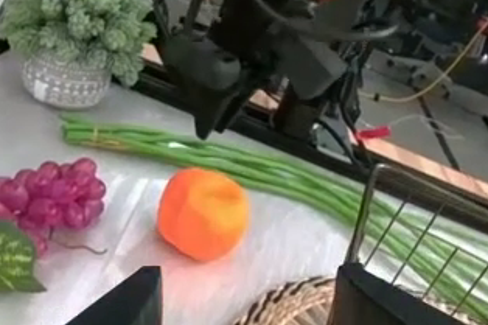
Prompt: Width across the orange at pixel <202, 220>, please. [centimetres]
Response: about 7.0 cm

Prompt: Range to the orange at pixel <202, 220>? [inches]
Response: about 15.1 in

